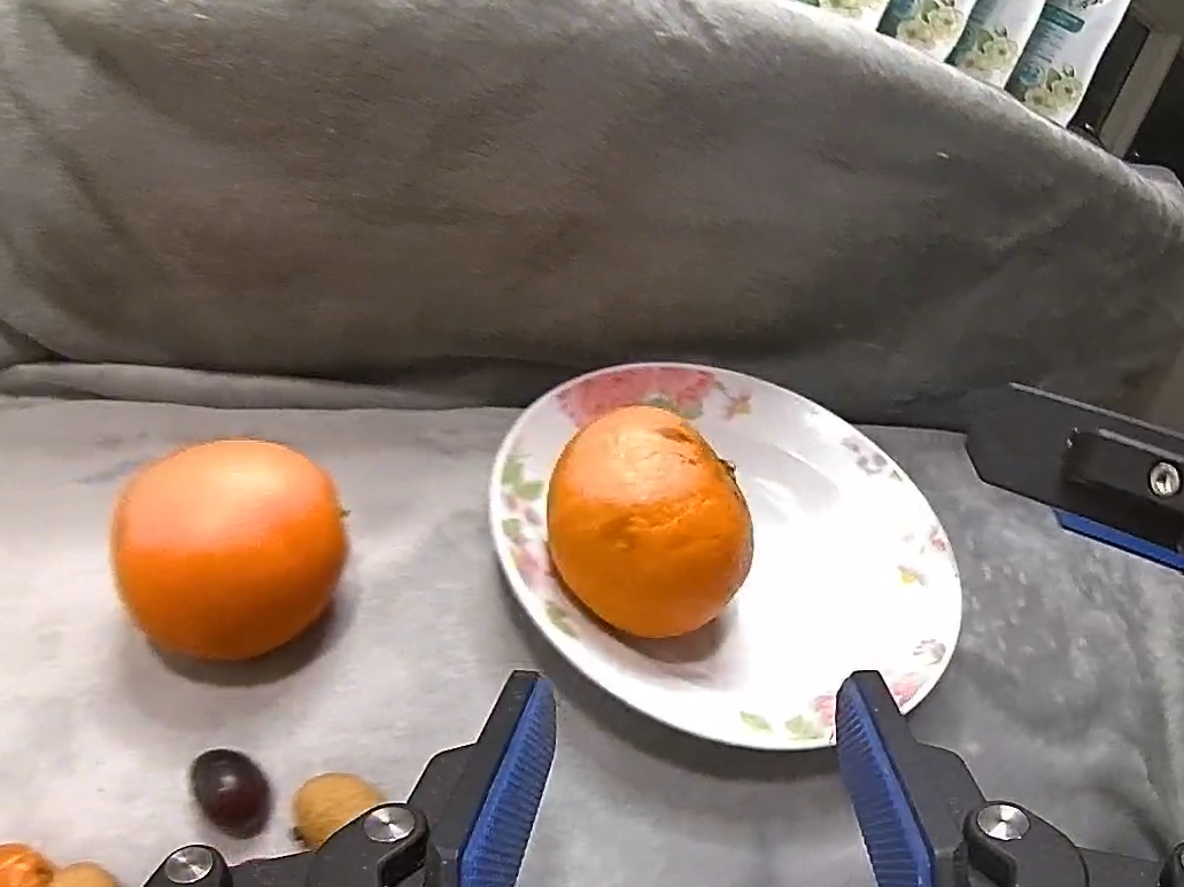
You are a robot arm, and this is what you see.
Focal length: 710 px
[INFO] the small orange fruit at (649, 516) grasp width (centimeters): 7.0
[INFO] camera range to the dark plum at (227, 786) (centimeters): 14.3
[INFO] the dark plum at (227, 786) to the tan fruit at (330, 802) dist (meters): 0.031
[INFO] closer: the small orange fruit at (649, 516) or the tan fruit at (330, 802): tan fruit
